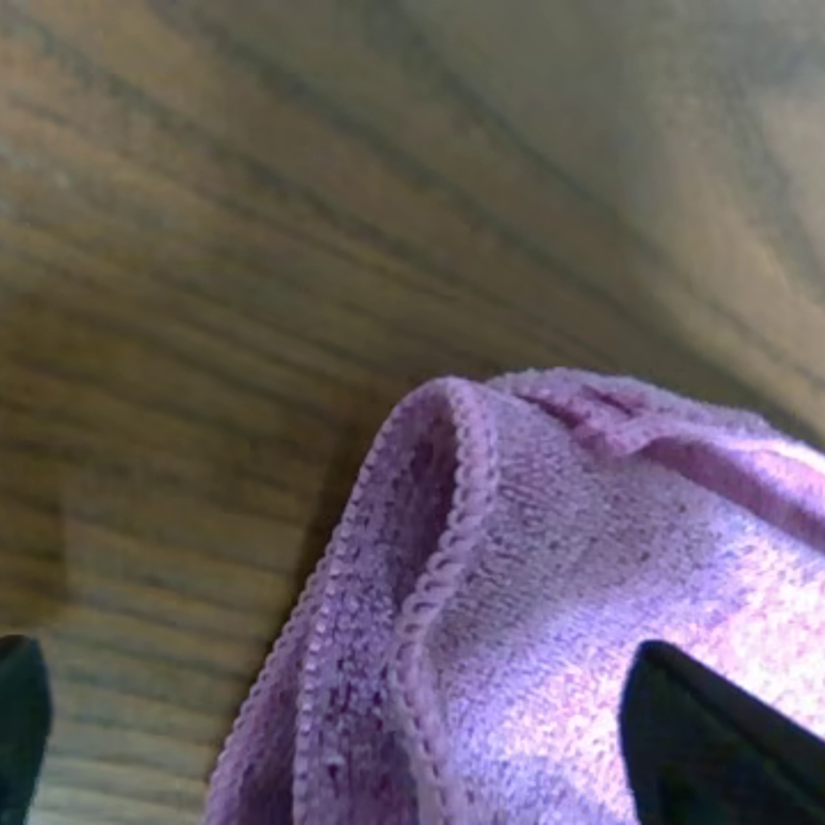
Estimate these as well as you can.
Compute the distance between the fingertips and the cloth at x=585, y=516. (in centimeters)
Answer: Distance is 5.6cm.
